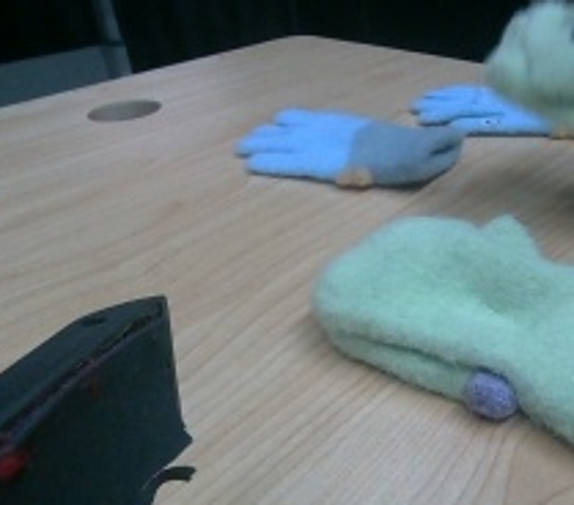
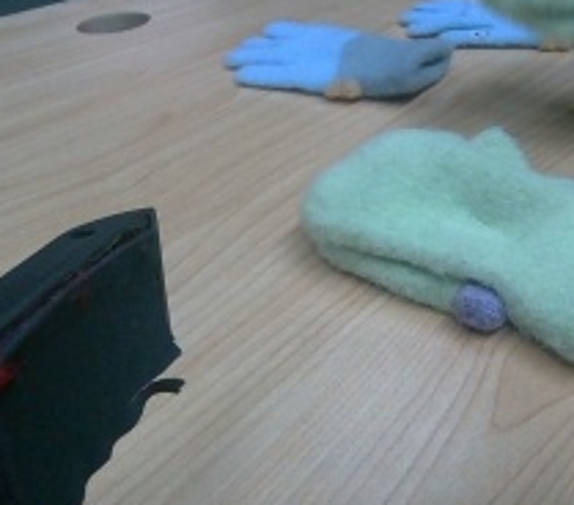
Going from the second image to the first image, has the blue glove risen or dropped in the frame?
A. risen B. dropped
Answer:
B
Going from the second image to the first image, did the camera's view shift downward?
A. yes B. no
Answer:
B
